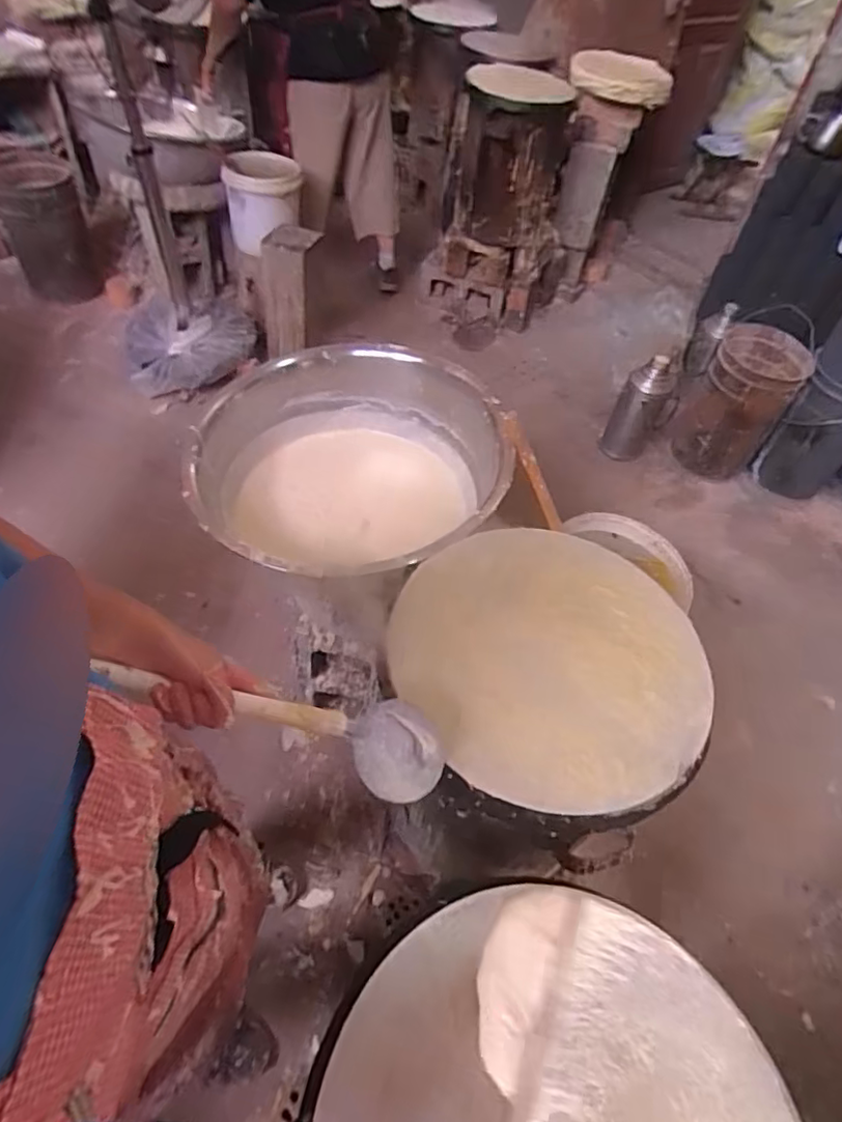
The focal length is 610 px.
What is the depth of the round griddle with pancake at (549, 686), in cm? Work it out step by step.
Endpoints: (389, 681), (714, 681)
Actual span ≈ 39.2 cm
Apparent span = 714 − 389 = 325 px
Distance from the camera = focal length × actual span / apparent span = 610 × 39.2 / 325 = 73.6 cm
